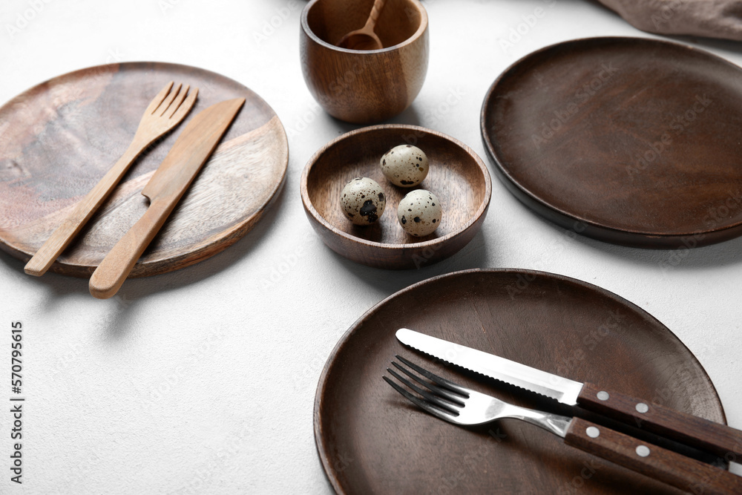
(1) which is nearer, the surface at (551, 183) or the surface at (519, 3)
Solution: The surface at (551, 183).
(2) From the camera's point of view, how much farther is the surface at (190, 101) than the small wooden bowl near (387, 233)?
Solution: Roughly 8.7 centimeters.
(3) Distance of the speckled quail egg near (363, 200) from the lens?
Solution: Roughly 46.2 centimeters.
(4) What's the camera's distance to the surface at (276, 295)?
Solution: Roughly 47.2 centimeters.
